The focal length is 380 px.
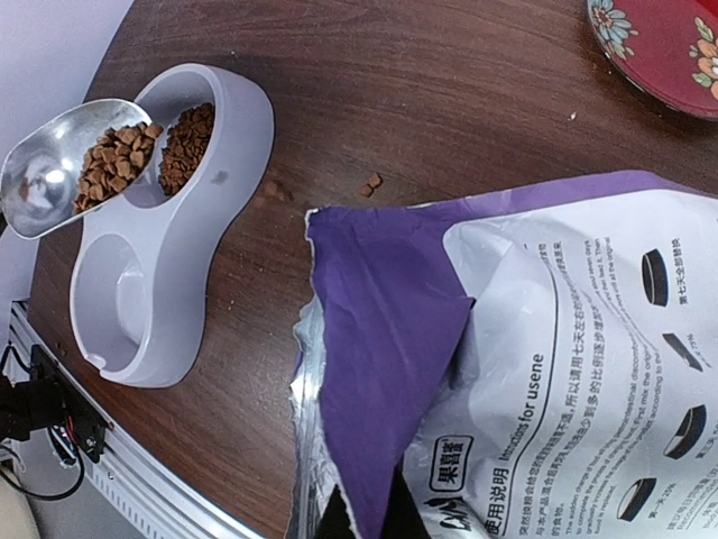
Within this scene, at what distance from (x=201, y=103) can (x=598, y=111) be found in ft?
1.087

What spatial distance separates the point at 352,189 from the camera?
0.891 ft

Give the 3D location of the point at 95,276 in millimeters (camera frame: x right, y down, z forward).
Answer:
(-266, 10, 312)

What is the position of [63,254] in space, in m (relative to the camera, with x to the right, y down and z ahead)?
(-0.393, -0.016, 0.388)

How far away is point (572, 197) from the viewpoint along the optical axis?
111 millimetres

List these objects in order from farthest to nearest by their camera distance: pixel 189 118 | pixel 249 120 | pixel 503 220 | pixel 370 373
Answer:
pixel 189 118 → pixel 249 120 → pixel 503 220 → pixel 370 373

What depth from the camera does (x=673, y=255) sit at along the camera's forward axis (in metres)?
0.091

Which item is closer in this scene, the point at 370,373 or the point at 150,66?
the point at 370,373

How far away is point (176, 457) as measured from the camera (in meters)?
0.310

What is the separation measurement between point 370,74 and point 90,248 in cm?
29.6

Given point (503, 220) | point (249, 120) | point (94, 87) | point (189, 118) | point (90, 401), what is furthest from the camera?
point (94, 87)

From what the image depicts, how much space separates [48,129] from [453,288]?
0.227m

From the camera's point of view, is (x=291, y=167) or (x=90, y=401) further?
(x=90, y=401)

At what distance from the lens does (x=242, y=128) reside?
0.876ft

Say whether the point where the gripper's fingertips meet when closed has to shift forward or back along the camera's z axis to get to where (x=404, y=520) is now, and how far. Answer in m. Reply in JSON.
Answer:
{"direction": "back", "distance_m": 0.028}

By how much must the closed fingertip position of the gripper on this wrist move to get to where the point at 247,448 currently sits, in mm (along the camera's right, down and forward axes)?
(-100, 98, 194)

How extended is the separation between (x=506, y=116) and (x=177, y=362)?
32.3 centimetres

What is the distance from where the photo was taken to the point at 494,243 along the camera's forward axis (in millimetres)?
110

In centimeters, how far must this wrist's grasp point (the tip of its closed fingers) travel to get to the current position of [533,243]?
8.1

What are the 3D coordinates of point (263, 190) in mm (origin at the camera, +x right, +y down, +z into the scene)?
(-81, -61, 294)

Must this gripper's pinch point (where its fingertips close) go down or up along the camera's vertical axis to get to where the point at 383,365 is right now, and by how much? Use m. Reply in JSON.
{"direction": "up", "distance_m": 0.032}

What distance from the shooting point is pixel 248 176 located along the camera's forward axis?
28.4 cm

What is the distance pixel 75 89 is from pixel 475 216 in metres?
0.572

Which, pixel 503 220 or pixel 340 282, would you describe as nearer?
pixel 340 282

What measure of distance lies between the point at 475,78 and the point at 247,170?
0.187 metres

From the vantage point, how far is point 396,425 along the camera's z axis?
0.078 meters

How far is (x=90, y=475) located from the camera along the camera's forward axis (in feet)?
1.162
